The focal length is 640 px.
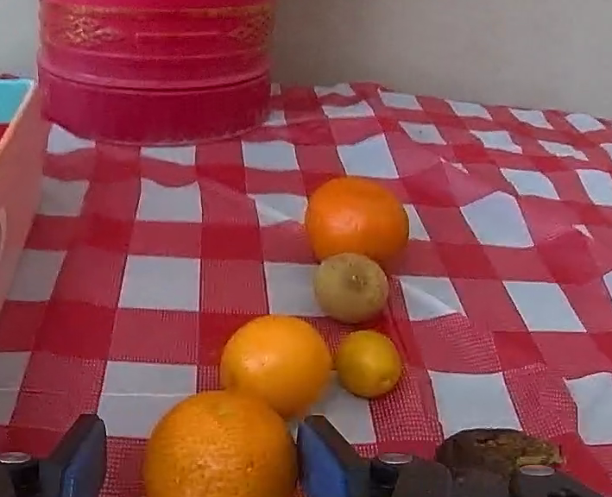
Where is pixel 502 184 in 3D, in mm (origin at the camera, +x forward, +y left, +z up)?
(359, -114, 37)

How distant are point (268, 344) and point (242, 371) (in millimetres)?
10

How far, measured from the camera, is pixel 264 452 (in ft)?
0.462

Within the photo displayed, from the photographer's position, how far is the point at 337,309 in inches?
8.77

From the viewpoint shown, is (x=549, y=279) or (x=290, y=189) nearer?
(x=549, y=279)

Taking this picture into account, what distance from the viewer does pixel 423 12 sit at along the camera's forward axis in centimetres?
47.2

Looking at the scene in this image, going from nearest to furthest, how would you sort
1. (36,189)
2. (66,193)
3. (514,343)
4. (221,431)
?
(221,431) < (514,343) < (36,189) < (66,193)

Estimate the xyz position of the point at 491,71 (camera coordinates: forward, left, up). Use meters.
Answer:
(0.502, -0.155, 0.144)

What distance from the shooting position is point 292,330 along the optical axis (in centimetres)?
18.0

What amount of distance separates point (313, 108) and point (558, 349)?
0.239 meters

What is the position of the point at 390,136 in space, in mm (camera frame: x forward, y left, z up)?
(362, -49, 63)

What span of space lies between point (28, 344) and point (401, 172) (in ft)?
0.720

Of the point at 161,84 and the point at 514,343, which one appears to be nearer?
the point at 514,343

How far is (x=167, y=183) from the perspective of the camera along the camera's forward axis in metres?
0.304

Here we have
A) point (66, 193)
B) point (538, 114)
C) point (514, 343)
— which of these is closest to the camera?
point (514, 343)

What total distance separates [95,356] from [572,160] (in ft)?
1.100

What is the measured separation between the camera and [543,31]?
48.9 cm

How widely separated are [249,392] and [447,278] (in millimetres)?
125

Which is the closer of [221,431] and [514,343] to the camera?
[221,431]

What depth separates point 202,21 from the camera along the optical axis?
31.8 centimetres

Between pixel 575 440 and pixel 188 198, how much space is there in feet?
0.645

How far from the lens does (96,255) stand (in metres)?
0.247

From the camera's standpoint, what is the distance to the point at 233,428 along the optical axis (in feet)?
0.464
